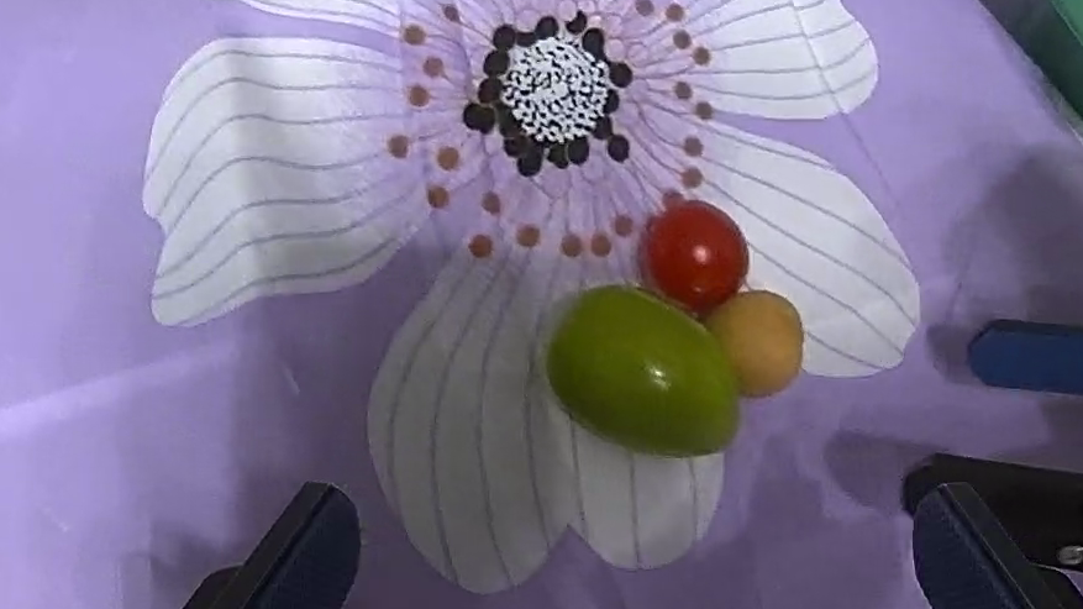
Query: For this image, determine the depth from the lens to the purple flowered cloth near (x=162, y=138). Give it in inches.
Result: Measured from the camera, the purple flowered cloth near (x=162, y=138) is 6.2 inches away.
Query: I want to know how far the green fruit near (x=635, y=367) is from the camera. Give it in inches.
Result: The green fruit near (x=635, y=367) appears at a camera distance of 6.1 inches.
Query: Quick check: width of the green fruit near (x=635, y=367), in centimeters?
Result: The width of the green fruit near (x=635, y=367) is 4.4 centimeters.
